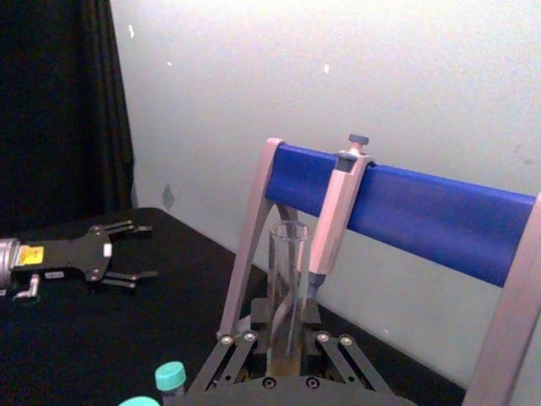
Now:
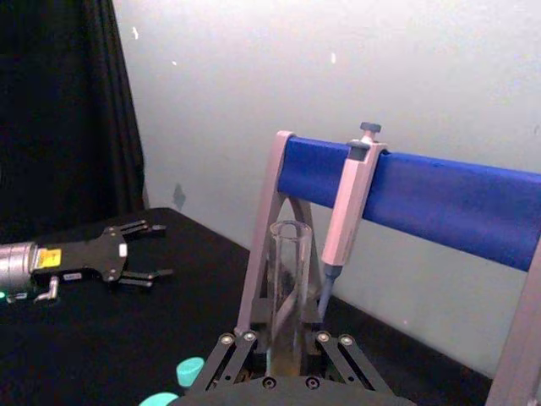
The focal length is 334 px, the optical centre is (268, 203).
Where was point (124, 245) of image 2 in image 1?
[109, 245]
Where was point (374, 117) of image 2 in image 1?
[364, 129]
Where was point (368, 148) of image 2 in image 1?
[355, 159]
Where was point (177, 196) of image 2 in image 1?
[165, 197]
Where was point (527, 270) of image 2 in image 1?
[503, 286]
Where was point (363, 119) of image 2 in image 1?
[351, 131]
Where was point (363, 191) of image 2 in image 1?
[349, 202]
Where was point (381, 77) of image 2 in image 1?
[372, 90]
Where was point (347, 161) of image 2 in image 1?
[335, 171]
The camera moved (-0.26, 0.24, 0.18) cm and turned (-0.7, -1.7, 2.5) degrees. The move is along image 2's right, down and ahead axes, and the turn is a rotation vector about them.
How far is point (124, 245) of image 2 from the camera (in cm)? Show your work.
In image 1: (109, 245)
Lens distortion: small
With the camera's turn undone = (109, 245) rotated by (0.7, 1.7, -2.5) degrees = (123, 247)
Shift in y = 247 - 245 = 2 px, too small to triangulate
Depth: about 41.1 cm
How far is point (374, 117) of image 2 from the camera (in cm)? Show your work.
In image 1: (364, 129)
Lens distortion: small
With the camera's turn undone = (364, 129) rotated by (0.7, 1.7, -2.5) degrees = (372, 120)
Shift in y = 120 - 117 = 3 px, too small to triangulate
Depth: about 42.3 cm
